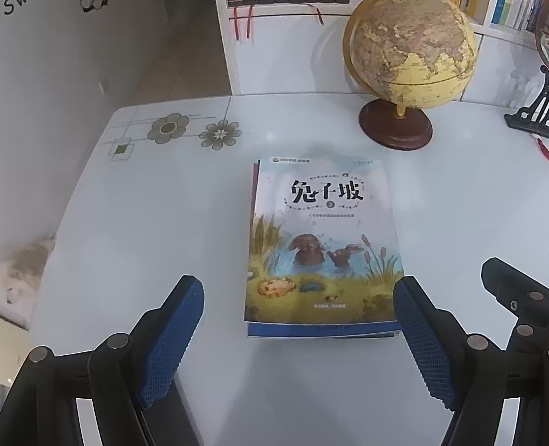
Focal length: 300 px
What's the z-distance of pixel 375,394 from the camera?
29 cm.

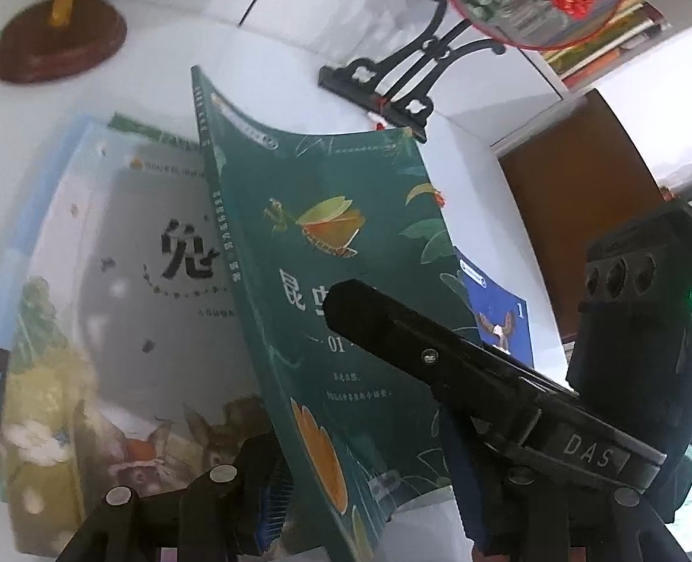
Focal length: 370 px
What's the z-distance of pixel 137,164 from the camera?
18 cm.

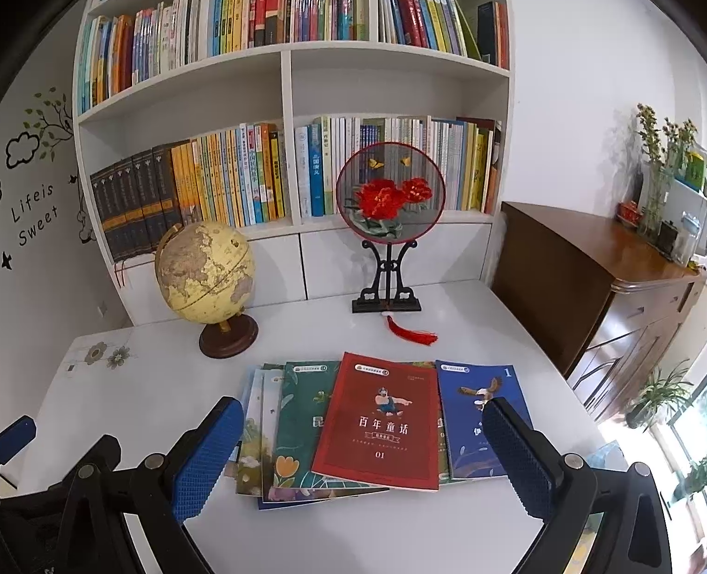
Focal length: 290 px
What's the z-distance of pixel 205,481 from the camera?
7 cm.

